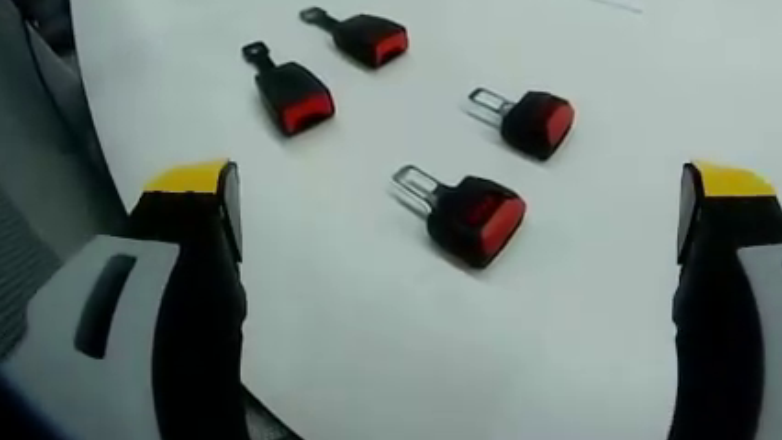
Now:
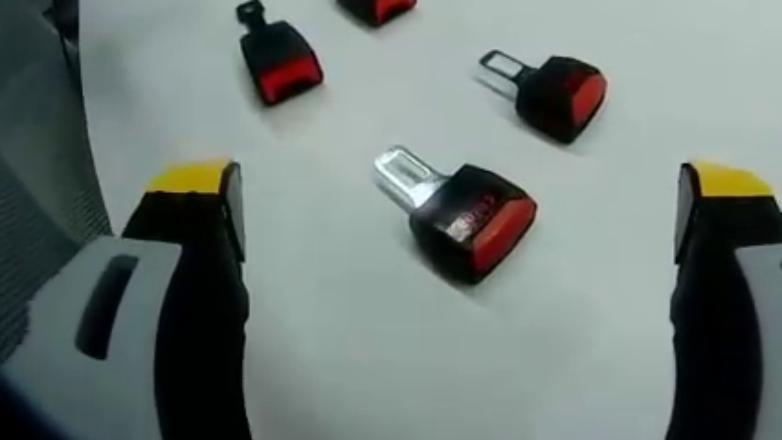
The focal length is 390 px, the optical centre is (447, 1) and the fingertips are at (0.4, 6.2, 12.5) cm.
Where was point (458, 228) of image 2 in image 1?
[468, 222]
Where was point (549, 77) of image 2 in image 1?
[527, 109]
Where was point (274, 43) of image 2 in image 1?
[289, 81]
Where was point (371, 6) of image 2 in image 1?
[371, 51]
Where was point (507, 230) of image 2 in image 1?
[506, 223]
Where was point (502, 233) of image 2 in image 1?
[502, 226]
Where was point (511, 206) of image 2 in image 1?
[507, 204]
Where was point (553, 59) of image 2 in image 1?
[529, 94]
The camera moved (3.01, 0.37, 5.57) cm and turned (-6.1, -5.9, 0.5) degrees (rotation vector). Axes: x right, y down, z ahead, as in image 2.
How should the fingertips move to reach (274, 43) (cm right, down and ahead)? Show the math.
In image 1: (289, 81)
Lens distortion: small
With the camera's turn undone = (289, 81) rotated by (6.1, 5.9, -0.5) degrees = (337, 38)
Disparity in x = 337 − 274 = 63 px
Pixels from centre = 337 − 447 = -110 px
Depth = (focal length × move right − pixels from centre × move ahead) ÷ disparity = (390 × 3.01 − (-110) × 5.57) ÷ 63 = (1173.9 − (-612.7)) ÷ 63 = 1786.6 ÷ 63 = 28.4 cm
Right of the camera ≈ -13.5 cm
Down from the camera ≈ 3.3 cm
From the fingertips = (right, down, depth) − fingertips = (-13.5, 3.3, 28.4) − (0.4, 6.2, 12.5) = (-13.9, -2.9, 15.9) cm
Is that point where the fingertips would close? no
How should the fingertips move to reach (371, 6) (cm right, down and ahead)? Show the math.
In image 1: (371, 51)
Lens distortion: small
With the camera's turn undone = (371, 51) rotated by (6.1, 5.9, -0.5) degrees = (413, 9)
Disparity in x = 413 − 371 = 42 px
Pixels from centre = 413 − 447 = -34 px
Depth = (focal length × move right − pixels from centre × move ahead) ÷ disparity = (390 × 3.01 − (-34) × 5.57) ÷ 42 = (1173.9 − (-189.38)) ÷ 42 = 1363.28 ÷ 42 = 32.5 cm
Right of the camera = (x − centre x) × depth ÷ focal length = (371 − 447) × 32.5 ÷ 390 = -6.3 cm
Down from the camera = (y − centre y) × depth ÷ focal length = (6 − 1) × 32.5 ÷ 390 = 0.4 cm
From the fingertips = (right, down, depth) − fingertips = (-6.3, 0.4, 32.5) − (0.4, 6.2, 12.5) = (-6.7, -5.8, 20.0) cm
Is that point where the fingertips would close? no
